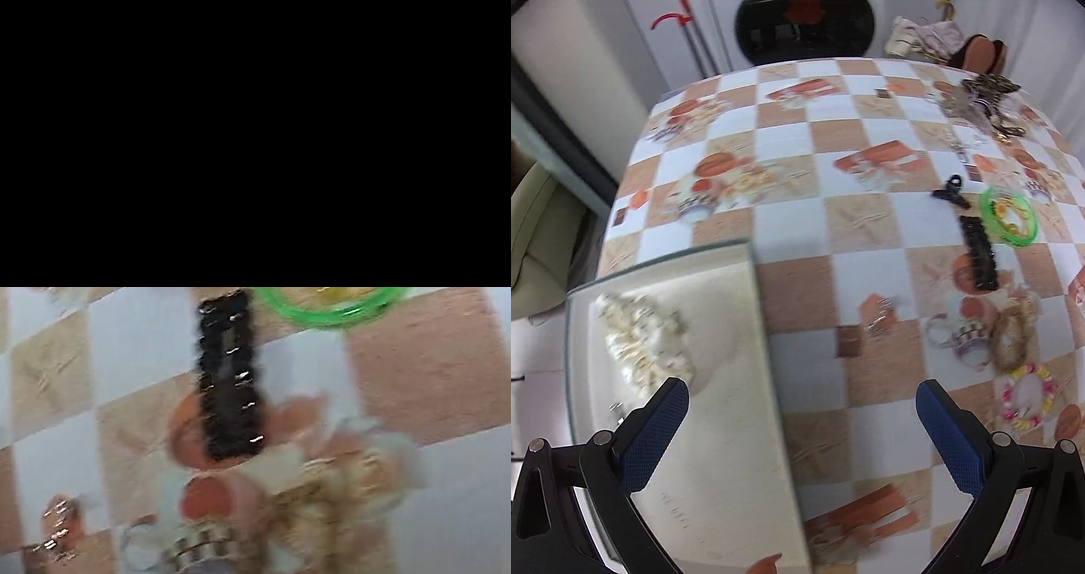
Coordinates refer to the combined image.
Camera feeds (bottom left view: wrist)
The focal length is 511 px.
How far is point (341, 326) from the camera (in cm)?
21.4
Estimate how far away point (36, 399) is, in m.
0.279
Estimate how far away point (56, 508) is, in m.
0.265
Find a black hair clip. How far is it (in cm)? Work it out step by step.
Location: (231, 376)
Endpoints: (196, 380), (258, 372)
Apparent size = sqrt((258 - 196)**2 + (380 - 372)**2) = 63 px
Real size ~ 2.9 cm
Distance from the camera = focal length * real size / apparent size = 511 * 2.9 / 63 = 23.5 cm
